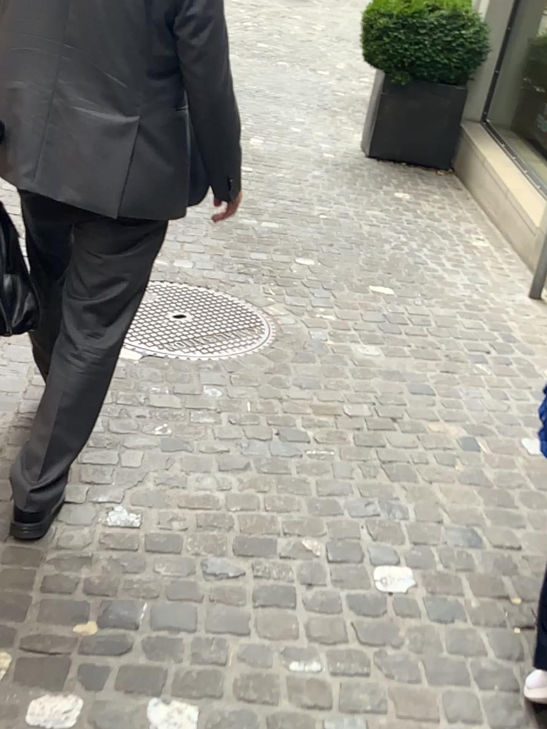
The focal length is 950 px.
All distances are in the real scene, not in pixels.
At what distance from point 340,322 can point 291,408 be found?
0.80 metres

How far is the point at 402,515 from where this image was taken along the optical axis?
8.21ft

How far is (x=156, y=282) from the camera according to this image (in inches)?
151

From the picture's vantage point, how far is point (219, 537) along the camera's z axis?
2.33 metres

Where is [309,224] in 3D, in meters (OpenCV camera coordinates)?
(0.18, -0.72, 4.87)

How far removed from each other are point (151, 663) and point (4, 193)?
1.02 meters

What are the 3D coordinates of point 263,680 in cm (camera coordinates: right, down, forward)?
(-2, 62, 190)

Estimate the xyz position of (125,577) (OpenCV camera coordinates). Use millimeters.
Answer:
(-326, 470, 2142)

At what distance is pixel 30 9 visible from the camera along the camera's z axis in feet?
6.19

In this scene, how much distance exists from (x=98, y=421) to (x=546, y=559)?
1367mm

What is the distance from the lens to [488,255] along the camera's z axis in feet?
15.7

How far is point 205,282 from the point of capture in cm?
391

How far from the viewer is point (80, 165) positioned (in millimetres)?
1973

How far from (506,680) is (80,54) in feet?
5.11

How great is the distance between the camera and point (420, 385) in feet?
10.7

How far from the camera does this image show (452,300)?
4110 mm
